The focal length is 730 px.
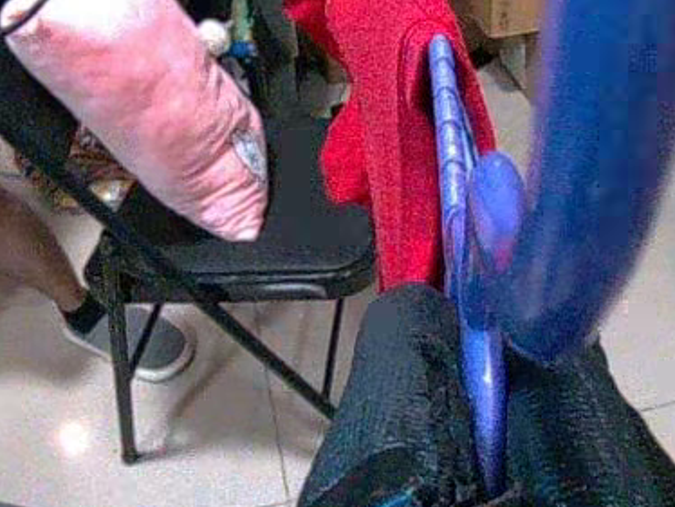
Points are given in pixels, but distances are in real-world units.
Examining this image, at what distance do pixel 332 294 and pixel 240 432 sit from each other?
14.55 inches

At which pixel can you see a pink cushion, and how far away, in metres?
[147,85], 0.833 metres

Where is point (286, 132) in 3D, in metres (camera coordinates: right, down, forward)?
(-0.073, -0.179, 1.106)

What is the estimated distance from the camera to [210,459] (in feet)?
3.661

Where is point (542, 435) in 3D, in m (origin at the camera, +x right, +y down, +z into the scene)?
(0.018, 0.016, 0.063)

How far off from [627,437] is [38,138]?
86.5 centimetres

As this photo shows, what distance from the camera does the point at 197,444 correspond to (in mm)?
1139

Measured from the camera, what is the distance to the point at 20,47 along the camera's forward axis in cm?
78.2

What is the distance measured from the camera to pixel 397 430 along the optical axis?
0.212 ft

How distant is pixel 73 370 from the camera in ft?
4.238

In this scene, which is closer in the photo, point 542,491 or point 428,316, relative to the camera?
point 542,491

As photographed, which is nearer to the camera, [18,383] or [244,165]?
[244,165]

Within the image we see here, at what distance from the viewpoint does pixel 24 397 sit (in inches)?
49.52

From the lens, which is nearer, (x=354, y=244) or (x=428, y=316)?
(x=428, y=316)

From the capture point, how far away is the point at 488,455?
0.066 metres

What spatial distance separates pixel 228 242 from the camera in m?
0.935

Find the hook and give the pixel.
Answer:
[607, 92]

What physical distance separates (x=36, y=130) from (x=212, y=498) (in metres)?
0.550

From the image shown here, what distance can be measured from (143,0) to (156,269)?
0.297 meters
